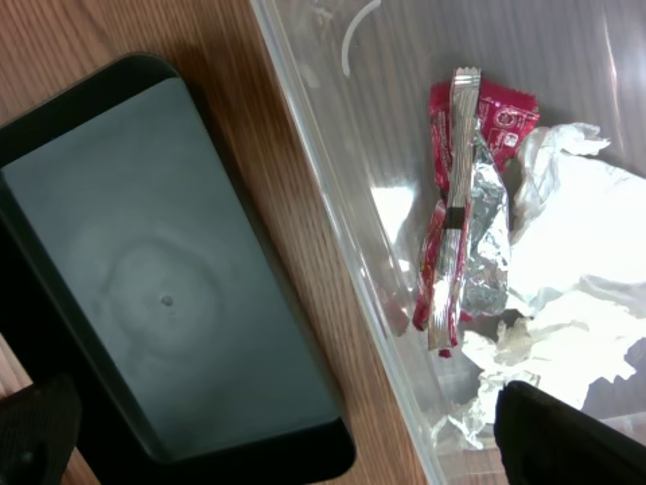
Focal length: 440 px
Is point (205, 458) more in the foreground than point (536, 119)? Return a boolean.
false

What's the camera depth reading for point (470, 78)? Answer in mm. Use a full sentence.
The image puts point (470, 78) at a depth of 193mm.

Okay, point (194, 332) versus point (592, 344): which one's closer to the camera? Use a full sentence.
Comparing how far point (194, 332) and point (592, 344) are from the camera, the nearer is point (592, 344).

depth check: point (229, 447) vs point (502, 302), which is farther
Use a full sentence.
Between point (502, 302) and point (229, 447), the one that lies farther from the camera is point (229, 447).

